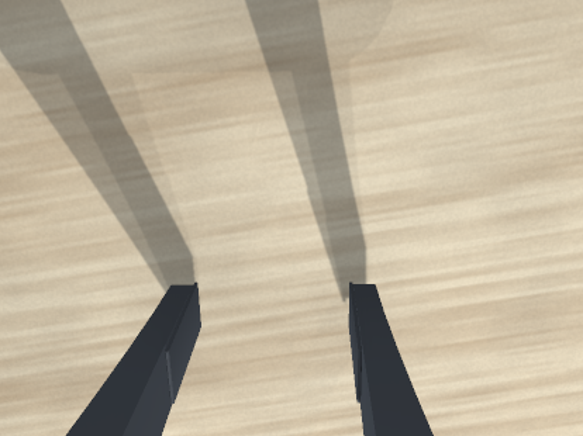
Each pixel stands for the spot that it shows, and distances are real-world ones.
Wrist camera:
[INFO] range pixel (248, 353) to pixel (42, 93): 8.0 centimeters
[INFO] depth of pixel (376, 26): 11.3 centimeters
[INFO] camera range to pixel (523, 73): 11.5 centimeters
[INFO] further back: pixel (248, 353) or pixel (420, 55): Pixel (248, 353)
[INFO] camera-to-pixel (341, 246) distance: 13.1 centimeters
[INFO] pixel (358, 156) camera distance: 12.3 centimeters
[INFO] pixel (42, 93) range from camera: 12.1 centimeters
